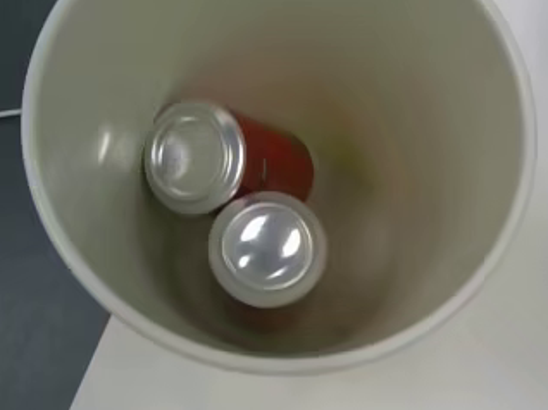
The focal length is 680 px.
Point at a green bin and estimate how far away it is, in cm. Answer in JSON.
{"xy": [483, 74], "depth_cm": 31.4}
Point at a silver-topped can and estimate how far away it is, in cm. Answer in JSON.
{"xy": [269, 245], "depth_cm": 36.0}
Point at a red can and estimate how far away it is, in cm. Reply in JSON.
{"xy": [211, 157], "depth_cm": 37.3}
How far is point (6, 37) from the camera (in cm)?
128.8
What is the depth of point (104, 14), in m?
0.295
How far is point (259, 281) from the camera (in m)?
0.357
